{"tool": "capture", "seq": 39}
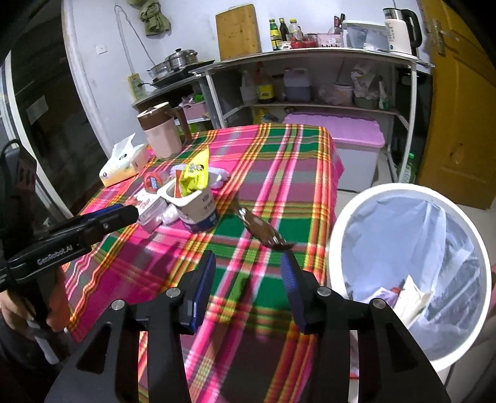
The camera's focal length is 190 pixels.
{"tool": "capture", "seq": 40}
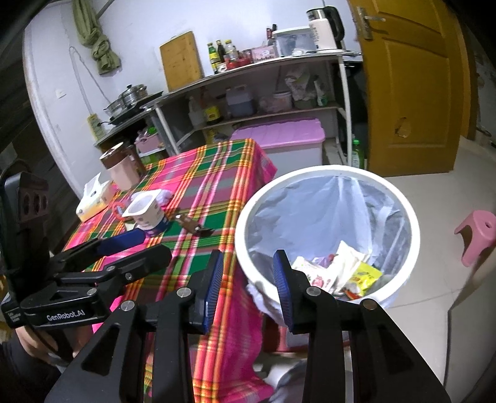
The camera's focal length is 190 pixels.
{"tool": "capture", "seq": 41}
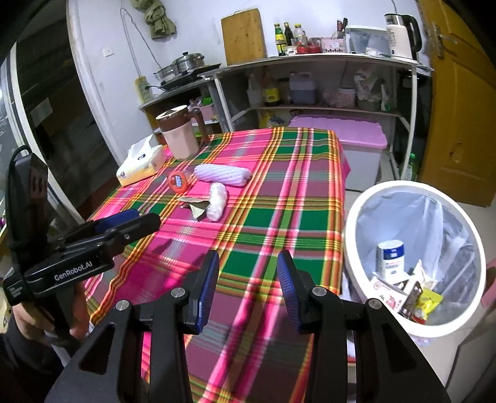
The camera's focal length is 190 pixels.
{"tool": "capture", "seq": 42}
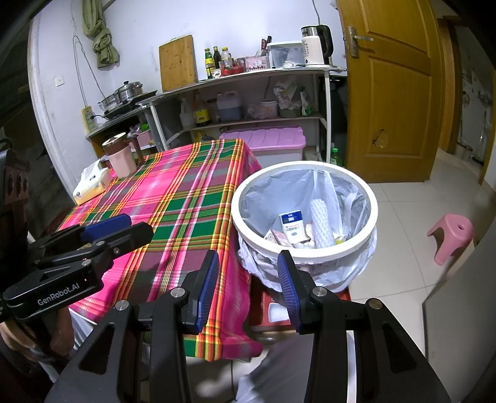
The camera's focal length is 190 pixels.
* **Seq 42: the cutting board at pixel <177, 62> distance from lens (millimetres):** 1057
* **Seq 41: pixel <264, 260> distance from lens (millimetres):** 215
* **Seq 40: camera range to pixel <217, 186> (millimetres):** 361
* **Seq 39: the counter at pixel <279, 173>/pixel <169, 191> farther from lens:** counter at pixel <279, 173>
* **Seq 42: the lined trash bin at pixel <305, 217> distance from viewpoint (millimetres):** 414
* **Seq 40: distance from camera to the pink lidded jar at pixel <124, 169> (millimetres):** 462
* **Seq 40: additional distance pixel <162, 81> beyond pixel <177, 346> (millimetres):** 1117
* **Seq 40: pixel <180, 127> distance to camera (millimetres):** 1158
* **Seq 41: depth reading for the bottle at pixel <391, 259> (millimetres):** 231
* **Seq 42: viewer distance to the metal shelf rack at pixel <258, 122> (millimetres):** 1244
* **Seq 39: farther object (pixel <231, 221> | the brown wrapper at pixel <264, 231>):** pixel <231, 221>
